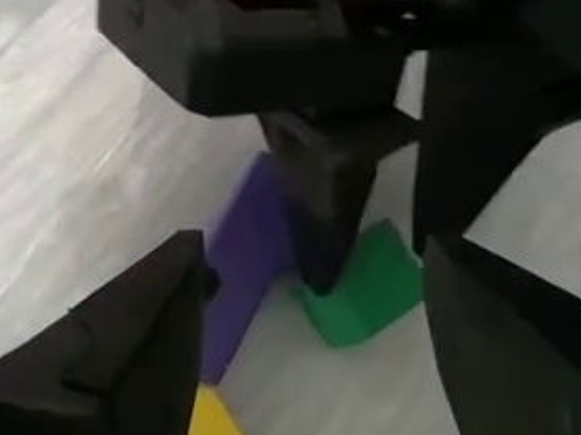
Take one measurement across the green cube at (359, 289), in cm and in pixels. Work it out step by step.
Physical span ≈ 4.2 cm
Endpoints: (311, 324), (412, 253)
Span in pixels = sqrt((412 - 311)^2 + (324 - 253)^2) = 123 px
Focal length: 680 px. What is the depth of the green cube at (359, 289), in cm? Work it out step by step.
Depth = focal length * physical span / span in pixels = 680 * 4.2 / 123 = 23.2 cm
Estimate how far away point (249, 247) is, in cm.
23.1
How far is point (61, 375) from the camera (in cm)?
6.3
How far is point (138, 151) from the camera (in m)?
0.248
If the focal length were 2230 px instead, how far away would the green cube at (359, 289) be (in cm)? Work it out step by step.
Depth = focal length * physical span / span in pixels = 2230 * 4.2 / 123 = 76.1 cm
